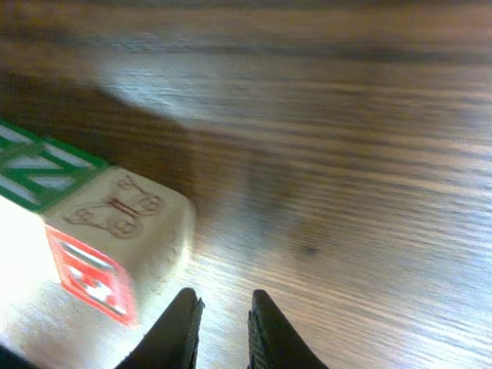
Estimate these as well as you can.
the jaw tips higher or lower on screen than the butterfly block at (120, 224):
lower
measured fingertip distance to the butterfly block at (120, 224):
0.04 m
